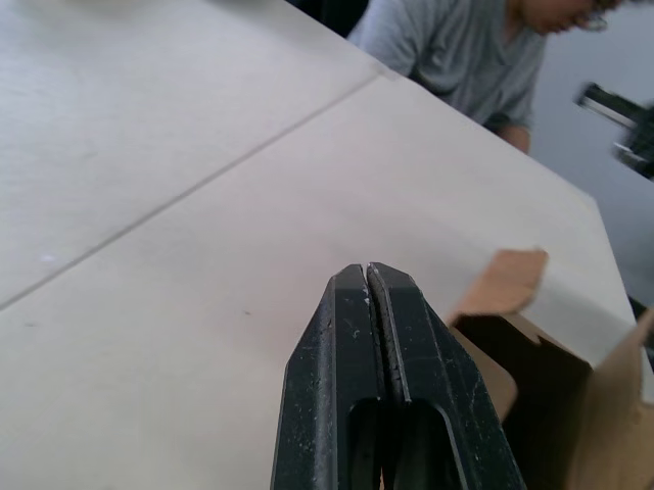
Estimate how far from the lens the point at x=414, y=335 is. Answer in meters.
0.066
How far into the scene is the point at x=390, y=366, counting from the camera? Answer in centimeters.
6.2
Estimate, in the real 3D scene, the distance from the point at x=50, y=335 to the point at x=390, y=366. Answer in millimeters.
167
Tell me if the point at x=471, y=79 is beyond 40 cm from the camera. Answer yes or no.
Yes.
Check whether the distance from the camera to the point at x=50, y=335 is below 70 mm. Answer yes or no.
No.
